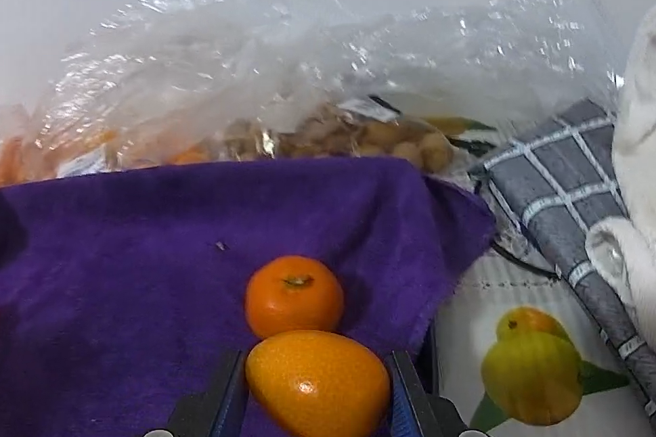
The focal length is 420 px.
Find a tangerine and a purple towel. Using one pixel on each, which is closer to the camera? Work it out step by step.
Tangerine: at (294, 291), depth ≈ 16.8 cm
Purple towel: at (113, 281), depth ≈ 22.9 cm
Comparison: 16.8 < 22.9
Answer: tangerine
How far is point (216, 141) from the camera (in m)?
0.261
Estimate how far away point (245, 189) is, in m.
0.243
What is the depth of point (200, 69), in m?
0.272
